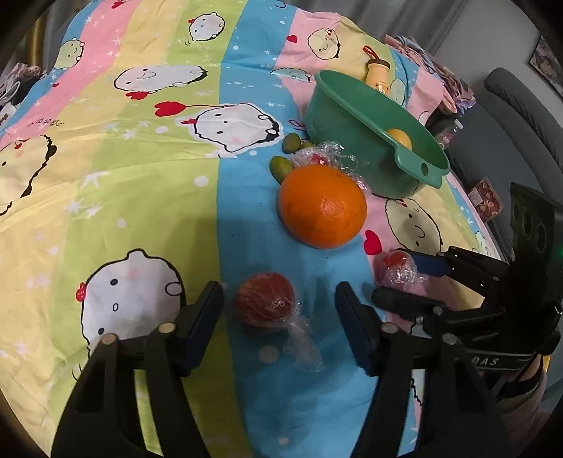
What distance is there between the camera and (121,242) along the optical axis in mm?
113

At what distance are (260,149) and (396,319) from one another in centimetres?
19.8

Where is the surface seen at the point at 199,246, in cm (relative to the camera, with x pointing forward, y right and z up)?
(13.2, -5.4, -1.0)

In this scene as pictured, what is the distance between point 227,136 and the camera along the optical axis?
0.200 metres

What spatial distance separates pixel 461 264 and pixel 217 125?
27.7 cm

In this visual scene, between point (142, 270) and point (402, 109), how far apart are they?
0.394 meters

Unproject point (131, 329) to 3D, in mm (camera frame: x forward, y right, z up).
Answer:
(88, -83, -55)

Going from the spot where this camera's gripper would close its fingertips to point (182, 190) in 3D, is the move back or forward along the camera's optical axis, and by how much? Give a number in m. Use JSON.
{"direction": "forward", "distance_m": 0.019}

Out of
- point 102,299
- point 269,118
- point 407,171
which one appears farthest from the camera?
point 269,118

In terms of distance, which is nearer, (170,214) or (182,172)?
(170,214)

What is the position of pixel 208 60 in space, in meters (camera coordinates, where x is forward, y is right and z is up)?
(0.338, -0.159, 0.364)

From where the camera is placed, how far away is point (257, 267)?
0.450ft

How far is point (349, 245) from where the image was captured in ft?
0.560

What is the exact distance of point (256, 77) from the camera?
33.7 centimetres

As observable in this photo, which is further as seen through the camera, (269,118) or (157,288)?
(269,118)

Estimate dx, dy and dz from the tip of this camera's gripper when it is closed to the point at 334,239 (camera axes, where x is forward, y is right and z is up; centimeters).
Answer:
(0.8, 3.4, 2.9)

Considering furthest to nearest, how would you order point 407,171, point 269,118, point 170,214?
point 269,118, point 407,171, point 170,214

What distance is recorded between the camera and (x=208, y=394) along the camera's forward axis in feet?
0.272

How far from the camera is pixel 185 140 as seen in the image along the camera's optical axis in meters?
0.180

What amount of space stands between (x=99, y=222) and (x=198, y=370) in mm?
118

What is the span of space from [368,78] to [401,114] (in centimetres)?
25.3

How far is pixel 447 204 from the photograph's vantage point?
30.9cm

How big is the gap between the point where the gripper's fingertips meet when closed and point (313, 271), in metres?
0.029

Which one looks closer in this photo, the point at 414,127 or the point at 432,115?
the point at 414,127

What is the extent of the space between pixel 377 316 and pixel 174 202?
14.6 centimetres

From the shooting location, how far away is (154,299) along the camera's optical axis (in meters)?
0.104

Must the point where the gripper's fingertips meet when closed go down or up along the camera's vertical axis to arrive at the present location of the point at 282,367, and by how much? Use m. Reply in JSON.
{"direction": "down", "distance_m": 0.041}
